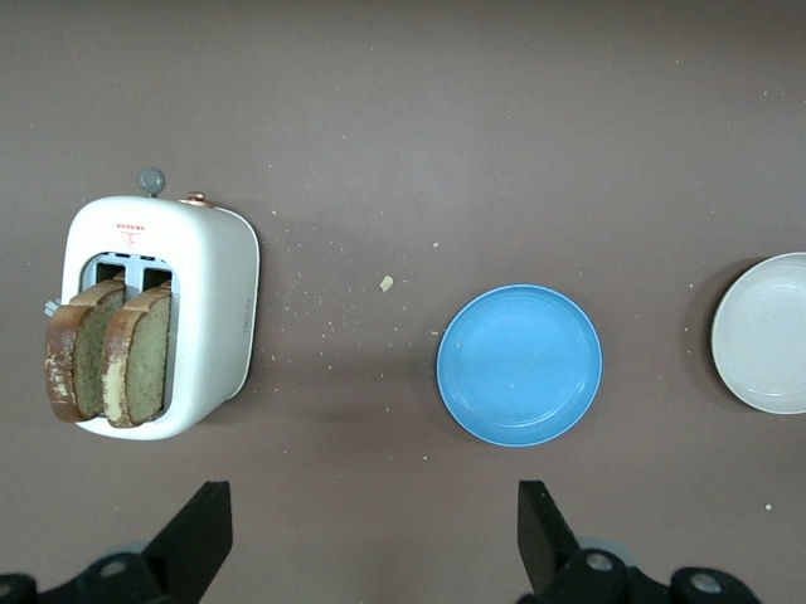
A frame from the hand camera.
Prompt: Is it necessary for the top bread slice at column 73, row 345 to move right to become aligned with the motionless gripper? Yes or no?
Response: yes

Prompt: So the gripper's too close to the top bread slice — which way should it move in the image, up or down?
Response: down

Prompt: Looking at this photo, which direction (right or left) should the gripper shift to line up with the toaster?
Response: left

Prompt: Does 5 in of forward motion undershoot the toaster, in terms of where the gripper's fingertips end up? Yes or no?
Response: yes

